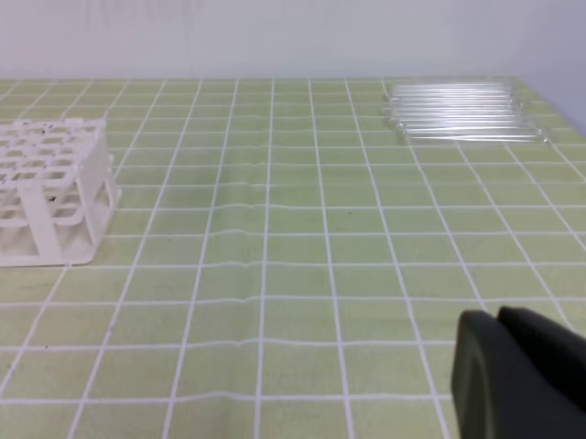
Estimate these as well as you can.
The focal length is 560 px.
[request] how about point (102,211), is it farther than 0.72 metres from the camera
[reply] No.
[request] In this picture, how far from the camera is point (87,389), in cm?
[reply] 30.4 centimetres.
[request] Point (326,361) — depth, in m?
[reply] 0.319 metres.
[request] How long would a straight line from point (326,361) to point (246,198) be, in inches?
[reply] 7.7 inches.
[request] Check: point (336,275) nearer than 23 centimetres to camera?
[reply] No.
